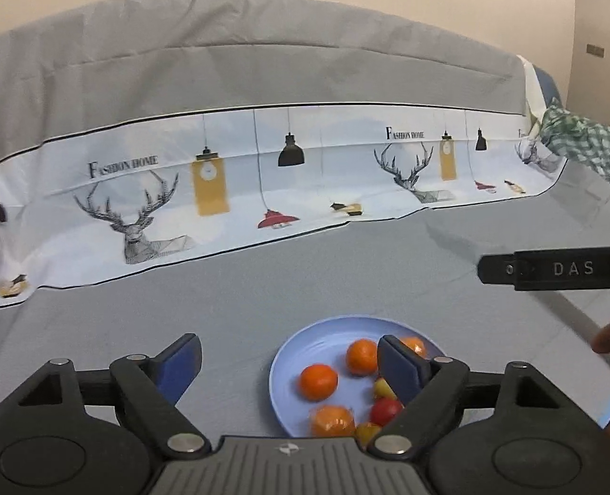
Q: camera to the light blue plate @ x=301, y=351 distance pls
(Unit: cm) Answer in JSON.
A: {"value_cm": 38.7}
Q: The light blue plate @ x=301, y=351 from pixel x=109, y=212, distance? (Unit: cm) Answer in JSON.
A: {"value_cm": 43.7}
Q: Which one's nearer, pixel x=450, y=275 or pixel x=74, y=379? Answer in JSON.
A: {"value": "pixel x=74, y=379"}
